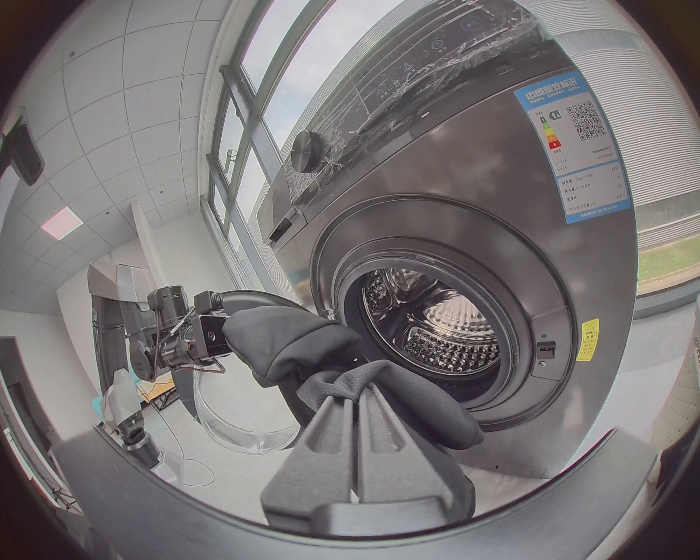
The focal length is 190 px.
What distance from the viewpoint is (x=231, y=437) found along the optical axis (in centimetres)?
32.8

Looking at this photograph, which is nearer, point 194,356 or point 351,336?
point 351,336

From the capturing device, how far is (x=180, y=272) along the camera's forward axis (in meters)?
2.70

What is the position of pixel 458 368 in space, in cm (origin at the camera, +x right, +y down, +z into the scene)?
(23.4, 19.3, 35.5)

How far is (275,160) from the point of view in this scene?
4.134 ft

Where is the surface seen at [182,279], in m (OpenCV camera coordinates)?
(-3.001, 0.003, 2.690)

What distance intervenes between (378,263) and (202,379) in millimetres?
476

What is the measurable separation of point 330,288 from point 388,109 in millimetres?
300

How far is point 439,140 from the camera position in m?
0.13

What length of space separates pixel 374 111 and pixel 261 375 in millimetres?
262

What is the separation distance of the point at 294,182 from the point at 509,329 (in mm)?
358

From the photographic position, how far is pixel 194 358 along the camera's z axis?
19.6 cm

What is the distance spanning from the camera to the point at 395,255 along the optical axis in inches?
9.07

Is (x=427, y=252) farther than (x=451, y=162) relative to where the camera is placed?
Yes

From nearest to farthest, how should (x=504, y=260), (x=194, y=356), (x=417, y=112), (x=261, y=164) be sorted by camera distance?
(x=417, y=112) < (x=504, y=260) < (x=194, y=356) < (x=261, y=164)

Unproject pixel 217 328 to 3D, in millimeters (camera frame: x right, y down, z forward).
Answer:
(-164, 60, 201)

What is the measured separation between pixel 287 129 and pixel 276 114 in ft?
0.70

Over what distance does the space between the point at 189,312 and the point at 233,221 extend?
2756 millimetres

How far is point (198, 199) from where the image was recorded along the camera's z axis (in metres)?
2.95

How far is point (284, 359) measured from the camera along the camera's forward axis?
143mm

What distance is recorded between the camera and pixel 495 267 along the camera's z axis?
0.16 meters

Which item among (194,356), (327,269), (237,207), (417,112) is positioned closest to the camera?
(417,112)

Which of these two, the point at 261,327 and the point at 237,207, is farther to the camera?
the point at 237,207
